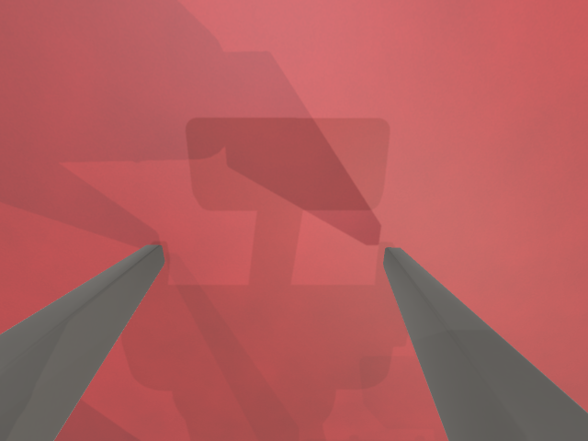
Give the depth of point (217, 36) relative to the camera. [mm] 94 mm
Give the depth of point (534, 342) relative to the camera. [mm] 148 mm
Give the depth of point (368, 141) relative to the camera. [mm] 108 mm
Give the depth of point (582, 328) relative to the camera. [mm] 146 mm
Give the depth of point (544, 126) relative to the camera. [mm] 107 mm
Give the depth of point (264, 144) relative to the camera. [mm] 107 mm
